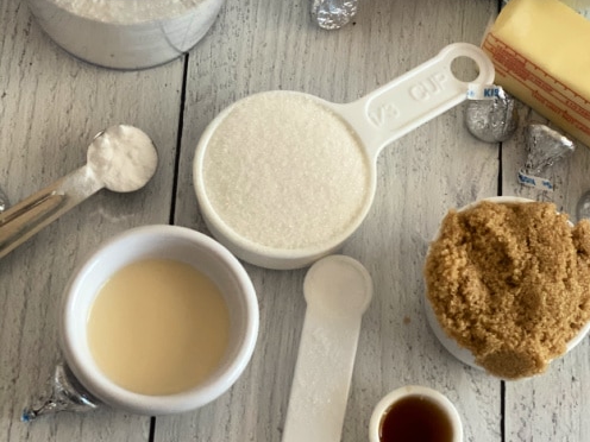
Can you tell how far the silver foil wrapper located at [62, 396] is from the camera? The silver foil wrapper located at [62, 396] sits about 535 mm away.
Where along the depth axis is the brown sugar located at [513, 282], counting from the camera? 547 mm from the camera.
Quick one: depth of the white ceramic bowl located at [176, 251]? Roughly 547 mm.
How far does the measuring cup handle located at [415, 96] lie from the point of view of this shot? Estimated at 594 mm.
Say whether the spot at [559, 270] is located less than 260 mm from the camera that shot this. No.
distance camera the spot at [155, 238] I'd say 537 mm.
